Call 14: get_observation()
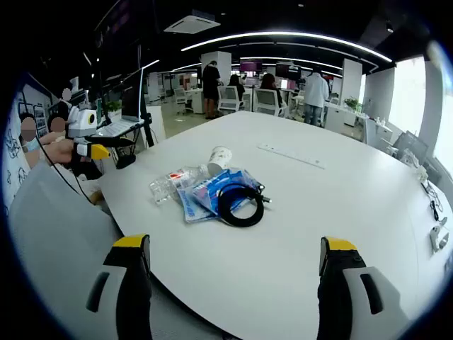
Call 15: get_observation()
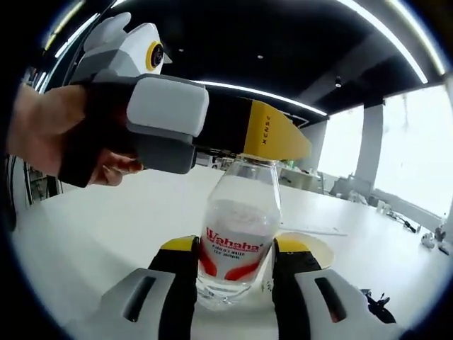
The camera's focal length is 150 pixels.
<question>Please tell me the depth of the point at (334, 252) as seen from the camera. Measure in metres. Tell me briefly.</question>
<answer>0.24 metres from the camera.</answer>
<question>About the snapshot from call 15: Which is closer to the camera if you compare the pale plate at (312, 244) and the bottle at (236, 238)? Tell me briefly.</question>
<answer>Should be the bottle.</answer>
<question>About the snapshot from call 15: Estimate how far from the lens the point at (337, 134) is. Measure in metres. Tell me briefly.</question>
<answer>Depth: 3.23 metres.</answer>
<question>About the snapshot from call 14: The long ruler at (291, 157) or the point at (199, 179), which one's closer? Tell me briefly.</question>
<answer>That would be the point at (199, 179).</answer>
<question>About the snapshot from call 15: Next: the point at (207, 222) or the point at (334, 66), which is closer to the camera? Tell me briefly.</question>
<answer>The point at (207, 222), by the look of it.</answer>
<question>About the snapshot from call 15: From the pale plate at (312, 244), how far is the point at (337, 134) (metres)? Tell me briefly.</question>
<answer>Approximately 4.26 metres.</answer>
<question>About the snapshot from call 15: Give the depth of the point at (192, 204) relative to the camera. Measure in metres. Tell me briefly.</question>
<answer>Its depth is about 0.36 metres.</answer>
